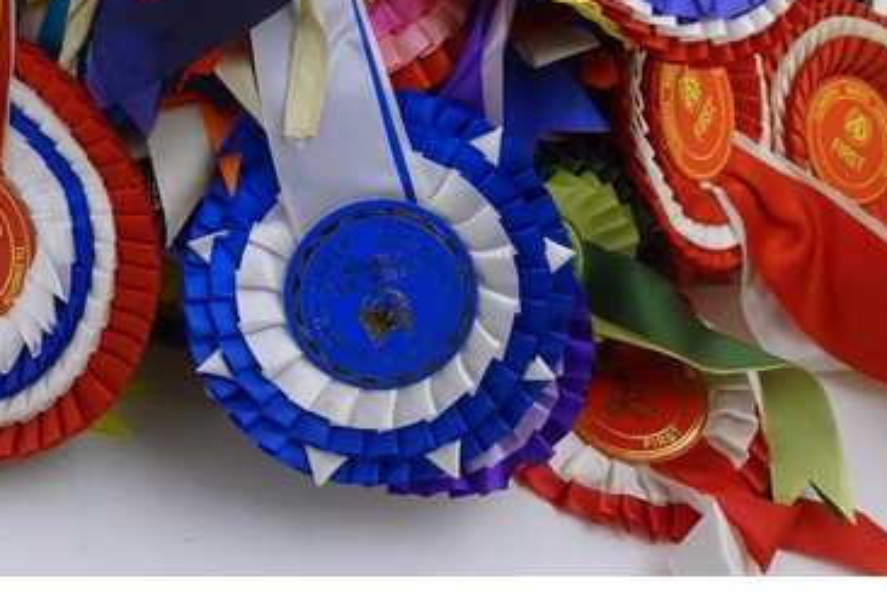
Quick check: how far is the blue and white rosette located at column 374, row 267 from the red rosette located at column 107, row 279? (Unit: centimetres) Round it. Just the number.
9

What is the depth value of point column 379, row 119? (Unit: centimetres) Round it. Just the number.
65

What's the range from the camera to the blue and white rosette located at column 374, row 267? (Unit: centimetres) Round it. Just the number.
65

